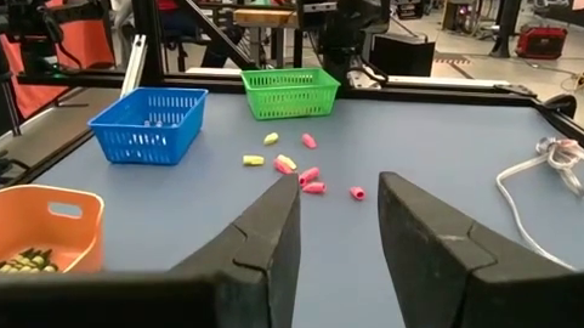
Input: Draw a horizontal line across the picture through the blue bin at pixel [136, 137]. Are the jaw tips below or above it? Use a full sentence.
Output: In the picture, the jaw tips are below the blue bin at pixel [136, 137].
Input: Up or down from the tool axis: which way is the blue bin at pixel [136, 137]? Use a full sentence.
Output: In the gripper frame, the vertical direction toward the blue bin at pixel [136, 137] is down.
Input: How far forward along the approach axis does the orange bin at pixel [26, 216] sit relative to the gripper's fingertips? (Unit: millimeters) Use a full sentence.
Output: Counting only the direction the gripper points, the orange bin at pixel [26, 216] is ahead of the jaw tips by 186 millimeters.
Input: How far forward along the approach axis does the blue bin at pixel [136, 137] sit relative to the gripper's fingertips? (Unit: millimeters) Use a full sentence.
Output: Counting only the direction the gripper points, the blue bin at pixel [136, 137] is ahead of the jaw tips by 342 millimeters.
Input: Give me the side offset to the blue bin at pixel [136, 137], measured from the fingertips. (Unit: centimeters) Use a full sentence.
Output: The lateral shift required before the jaws line up with the blue bin at pixel [136, 137] is 20.6 centimeters left.
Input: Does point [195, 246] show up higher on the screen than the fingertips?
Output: No.
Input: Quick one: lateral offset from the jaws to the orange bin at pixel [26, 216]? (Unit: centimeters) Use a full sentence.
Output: To line the gripper up with the orange bin at pixel [26, 216], it needs to move 24.0 centimeters left.
